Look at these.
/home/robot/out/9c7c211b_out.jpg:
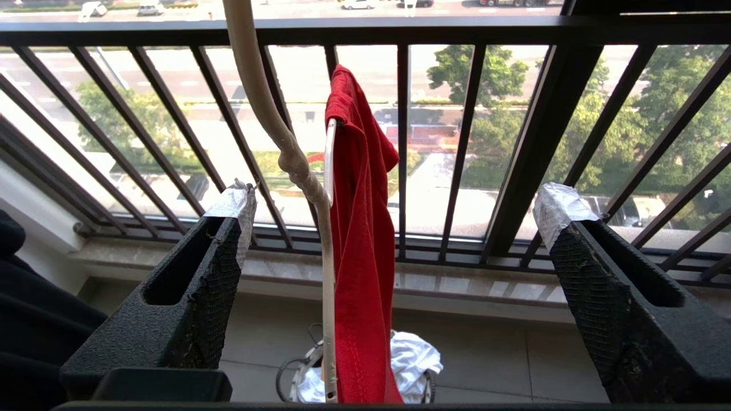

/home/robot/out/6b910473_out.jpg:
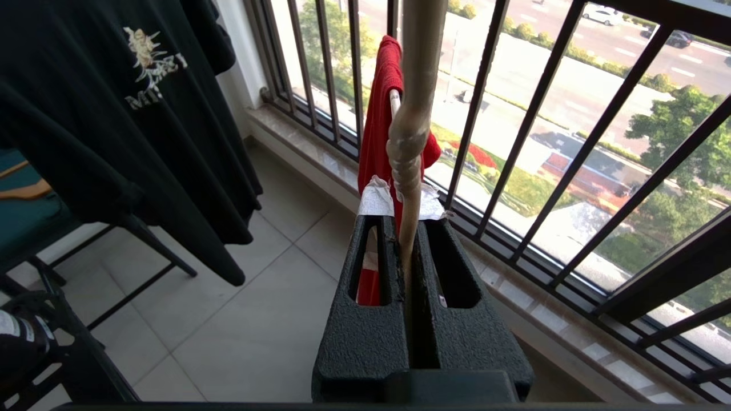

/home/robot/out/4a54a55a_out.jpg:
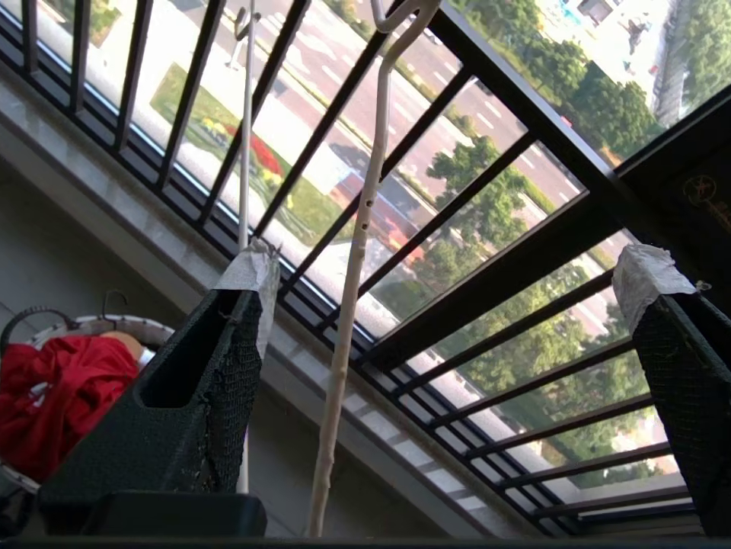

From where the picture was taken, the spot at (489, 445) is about 1226 millimeters away.
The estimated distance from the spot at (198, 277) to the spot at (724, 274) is 1093 millimeters.
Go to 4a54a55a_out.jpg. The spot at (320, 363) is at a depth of 1267 millimeters.
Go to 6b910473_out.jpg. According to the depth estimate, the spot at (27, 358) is 378 millimeters from the camera.
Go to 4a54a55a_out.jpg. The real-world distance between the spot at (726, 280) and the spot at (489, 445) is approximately 747 millimeters.
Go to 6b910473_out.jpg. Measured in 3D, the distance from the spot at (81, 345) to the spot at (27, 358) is 44 millimeters.
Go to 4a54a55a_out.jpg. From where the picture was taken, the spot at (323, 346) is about 1256 millimeters away.
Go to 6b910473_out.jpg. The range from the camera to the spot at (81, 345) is 410 millimeters.
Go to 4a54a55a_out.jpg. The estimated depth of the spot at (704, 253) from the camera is 637 millimeters.
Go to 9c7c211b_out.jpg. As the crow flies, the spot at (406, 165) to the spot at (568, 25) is 472 millimeters.
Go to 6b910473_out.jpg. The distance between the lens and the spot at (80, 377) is 391 millimeters.
